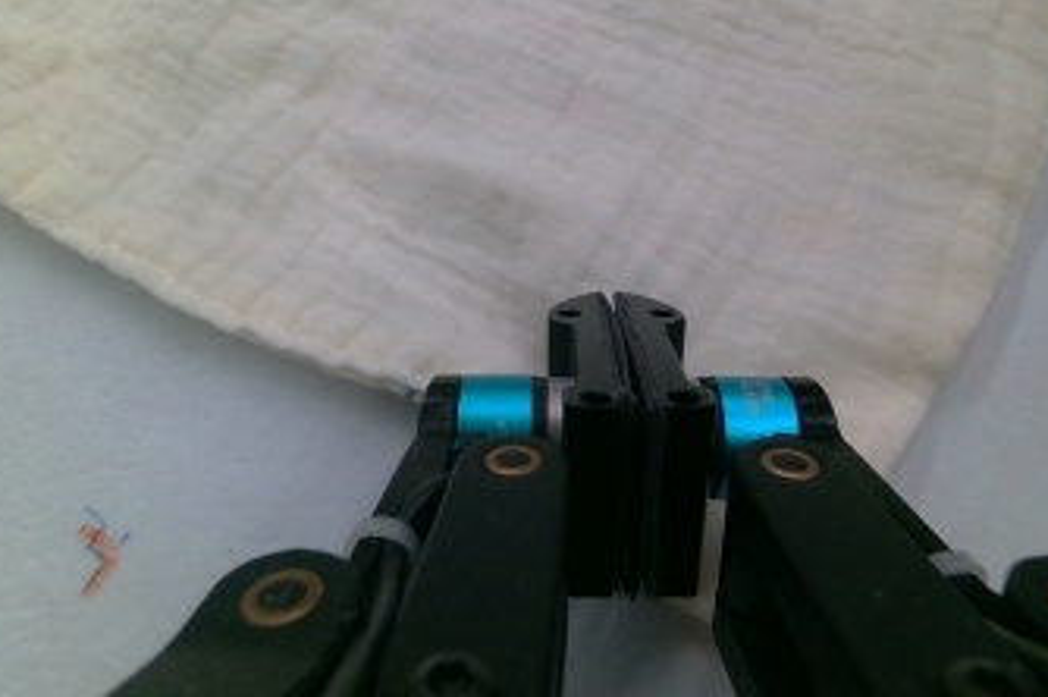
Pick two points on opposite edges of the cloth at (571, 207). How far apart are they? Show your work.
Real size ≈ 19.9 cm
Edges: (10, 207), (1024, 207)
Size in the image = 1024 − 10 = 1014 px
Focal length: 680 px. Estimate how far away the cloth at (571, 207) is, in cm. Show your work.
Depth = focal length × real size ÷ size in the image = 680 × 19.9 ÷ 1014 = 13.3 cm
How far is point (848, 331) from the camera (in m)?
0.103
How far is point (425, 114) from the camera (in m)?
0.133
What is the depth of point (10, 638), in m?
0.100
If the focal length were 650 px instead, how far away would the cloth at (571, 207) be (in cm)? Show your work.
Depth = focal length × real size ÷ size in the image = 650 × 19.9 ÷ 1014 = 12.8 cm
